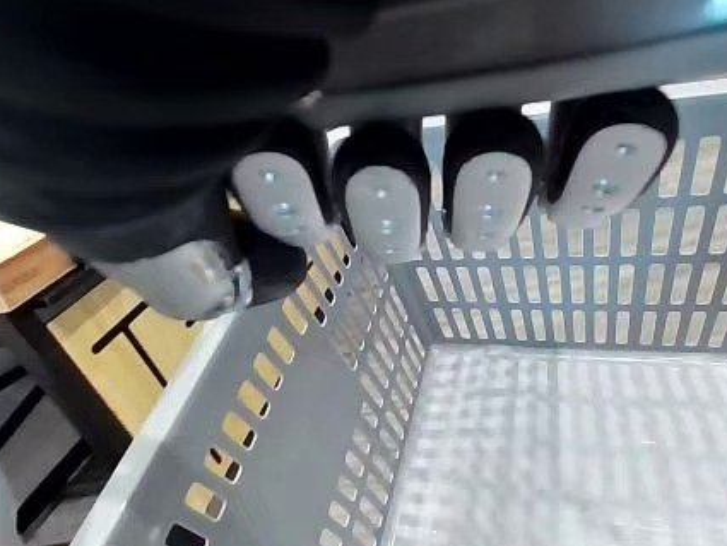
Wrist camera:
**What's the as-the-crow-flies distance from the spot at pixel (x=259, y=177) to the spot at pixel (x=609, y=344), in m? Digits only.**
0.338

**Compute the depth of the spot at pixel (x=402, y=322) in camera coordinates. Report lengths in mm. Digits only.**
377

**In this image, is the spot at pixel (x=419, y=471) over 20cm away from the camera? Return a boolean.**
True

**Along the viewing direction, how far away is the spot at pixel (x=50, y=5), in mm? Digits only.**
46

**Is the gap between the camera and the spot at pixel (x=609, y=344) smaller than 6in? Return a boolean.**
False

